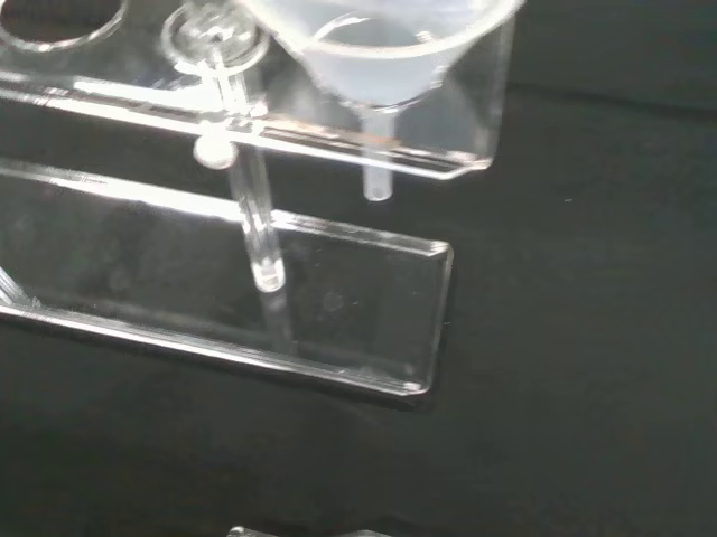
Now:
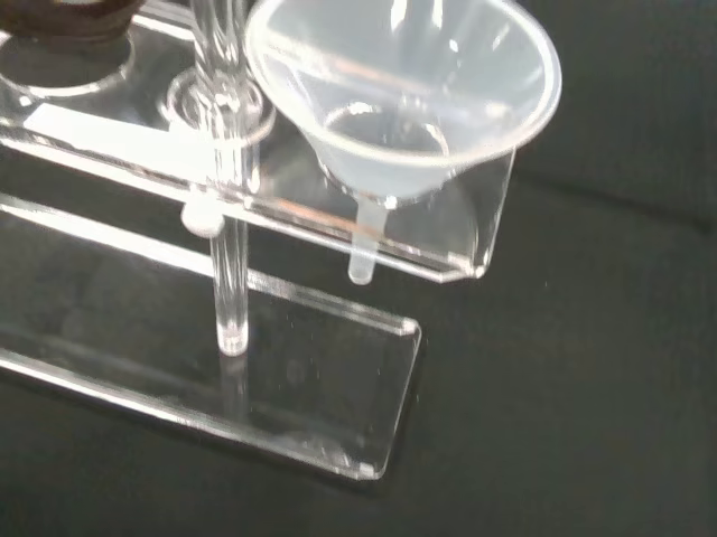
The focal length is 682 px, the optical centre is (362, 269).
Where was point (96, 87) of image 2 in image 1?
[96, 35]
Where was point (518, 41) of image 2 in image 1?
out of view
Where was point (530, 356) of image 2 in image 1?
[565, 262]
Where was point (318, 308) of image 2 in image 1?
[349, 239]
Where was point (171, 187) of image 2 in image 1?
[178, 121]
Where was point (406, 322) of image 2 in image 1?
[435, 243]
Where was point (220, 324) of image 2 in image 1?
[254, 264]
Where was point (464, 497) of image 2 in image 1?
[510, 402]
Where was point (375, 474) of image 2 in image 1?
[421, 389]
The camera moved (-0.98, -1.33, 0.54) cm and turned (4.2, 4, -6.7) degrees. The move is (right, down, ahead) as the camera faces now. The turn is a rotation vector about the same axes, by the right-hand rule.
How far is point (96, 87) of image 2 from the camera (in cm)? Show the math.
Match in image 1: (96, 35)
Lens distortion: small
Corrected for the turn = (96, 35) rotated by (-4.2, -4, 6.7) degrees = (74, 52)
Parallax in y = 52 − 87 = -35 px
Pixels from centre = 52 − 269 = -217 px
Depth = (focal length × move down − pixels from centre × move ahead) ÷ parallax = (682 × (-1.33) − (-217) × 0.54) ÷ (-35) = (-907.06 − (-117.18)) ÷ (-35) = -789.88 ÷ (-35) = 22.6 cm
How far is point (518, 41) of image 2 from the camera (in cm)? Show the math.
Match in image 1: out of view, so can't triangulate
Estimated depth ≈ 20.9 cm
